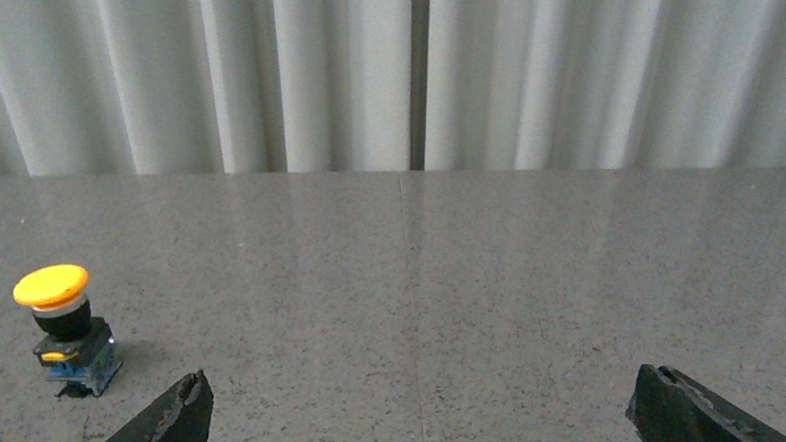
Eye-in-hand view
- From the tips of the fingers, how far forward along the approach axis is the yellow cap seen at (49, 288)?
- around 16.9 cm
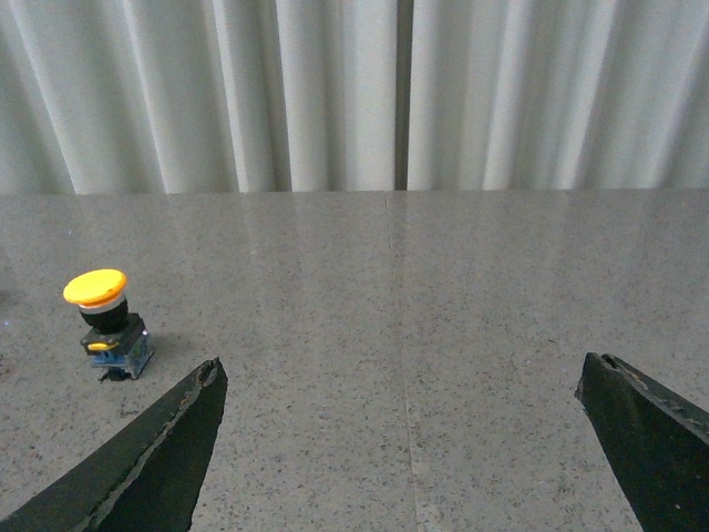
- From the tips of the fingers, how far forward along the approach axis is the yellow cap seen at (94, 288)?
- around 17.0 cm
